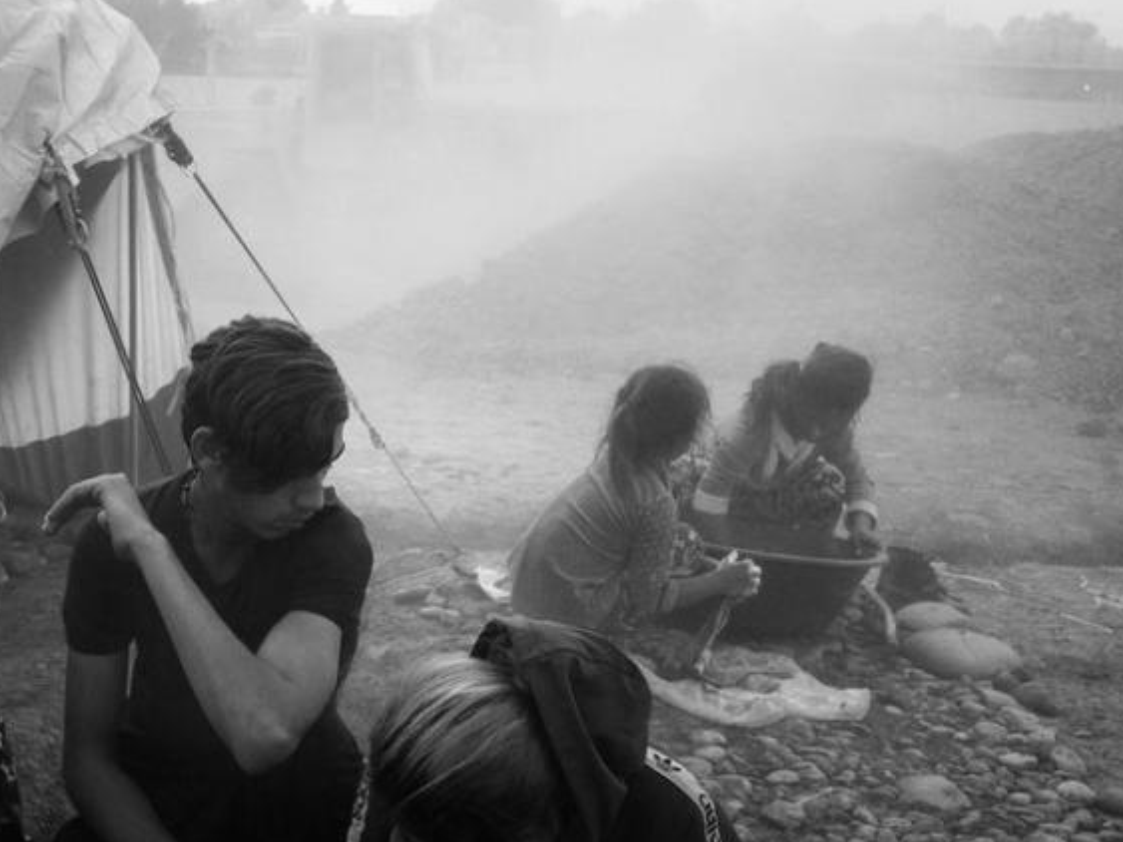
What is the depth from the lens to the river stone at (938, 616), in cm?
505.9
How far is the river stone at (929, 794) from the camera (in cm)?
390.4
